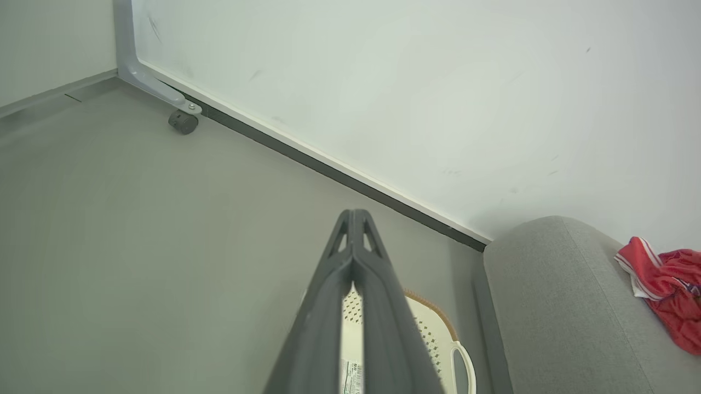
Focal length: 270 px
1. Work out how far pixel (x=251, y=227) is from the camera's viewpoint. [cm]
59.9 cm
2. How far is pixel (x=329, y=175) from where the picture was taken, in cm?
81.1 cm
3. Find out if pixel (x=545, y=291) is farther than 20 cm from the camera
yes
